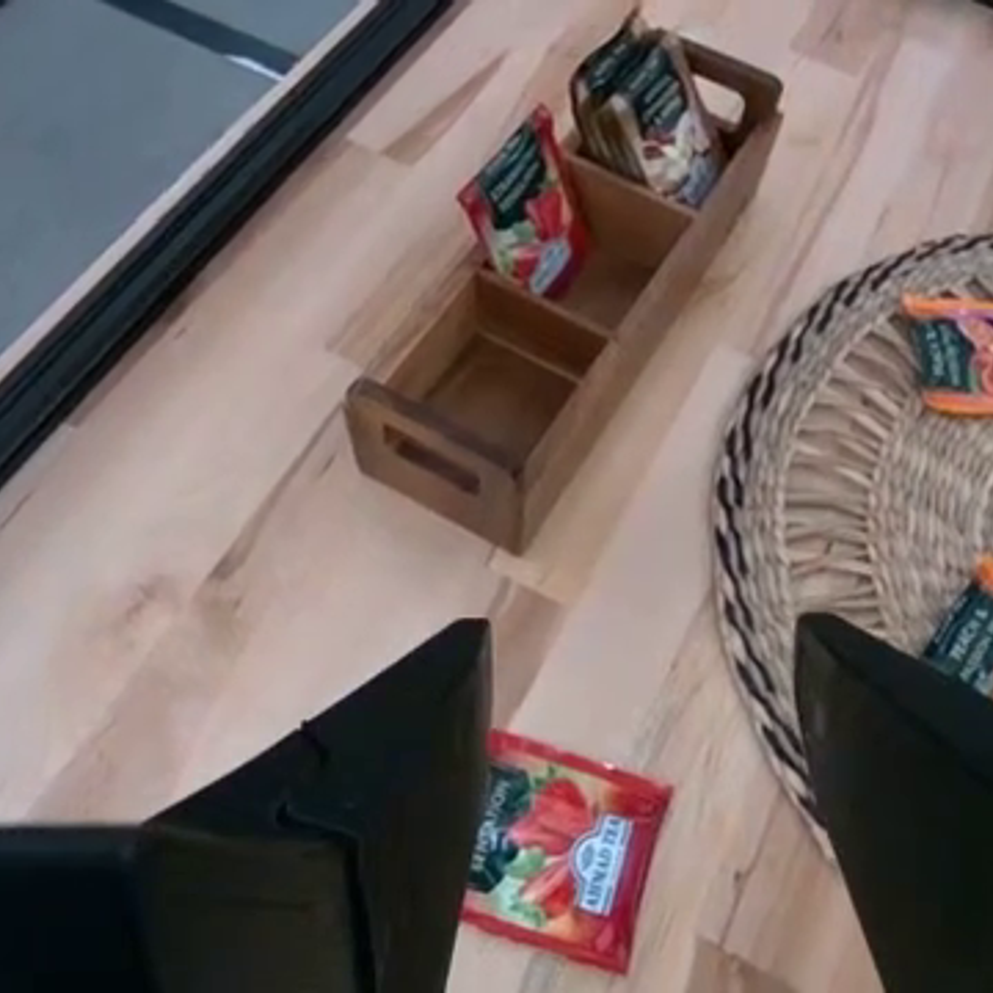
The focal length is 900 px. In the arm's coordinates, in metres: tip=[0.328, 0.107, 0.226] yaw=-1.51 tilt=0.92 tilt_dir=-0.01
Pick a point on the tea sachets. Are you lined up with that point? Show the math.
Tea sachets: pixel (564, 848)
Where the gripper would land if it went straight down: (543, 919)
Offset right in the picture ≈ 0.006 m
Offset up in the picture ≈ 0.022 m
Picture right, in the arm's axes = (cos(yaw), sin(yaw)) = (cos(-1.51), sin(-1.51)) = (0.061, -0.998)
Picture up, in the arm's axes = (-sin(yaw), cos(yaw)) = (0.998, 0.061)
Move = offset right × picture right + offset up × picture up = 0.006 × (0.061, -0.998) + 0.022 × (0.998, 0.061) = (0.022, -0.005) m
New position = tip + move = (0.328, 0.107) + (0.022, -0.005) = (0.350, 0.102) m
Length of the move = √(0.022² + (-0.005)²) = 0.023 m
Lined up (within 0.02 m)? 0.023 ≥ 0.02, so no
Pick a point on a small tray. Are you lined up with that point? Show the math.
Small tray: pixel (506, 415)
Where the gripper would land if it went straight down: (543, 919)
Offset right in the picture ≈ -0.019 m
Offset up in the picture ≈ 0.193 m
Picture right, in the arm's axes = (cos(yaw), sin(yaw)) = (cos(-1.51), sin(-1.51)) = (0.061, -0.998)
Picture up, in the arm's axes = (-sin(yaw), cos(yaw)) = (0.998, 0.061)
Move = offset right × picture right + offset up × picture up = -0.019 × (0.061, -0.998) + 0.193 × (0.998, 0.061) = (0.191, 0.031) m
New position = tip + move = (0.328, 0.107) + (0.191, 0.031) = (0.519, 0.138) m
Length of the move = √(0.191² + 0.031²) = 0.193 m
Lined up (within 0.02 m)? 0.193 ≥ 0.02, so no
